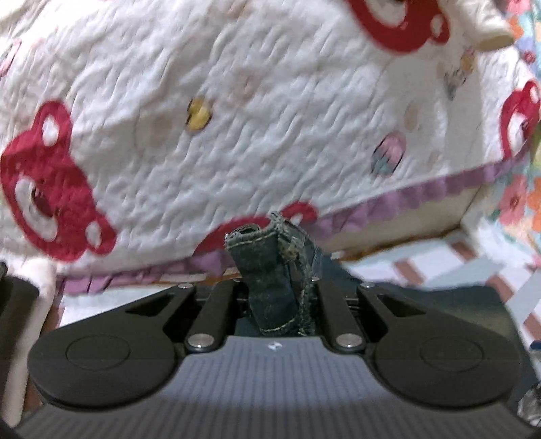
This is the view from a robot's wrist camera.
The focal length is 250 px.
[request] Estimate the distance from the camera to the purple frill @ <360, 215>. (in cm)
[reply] roughly 38.5 cm
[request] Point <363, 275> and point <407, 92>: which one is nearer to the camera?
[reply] point <407, 92>
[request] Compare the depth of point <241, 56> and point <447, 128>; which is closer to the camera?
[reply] point <241, 56>
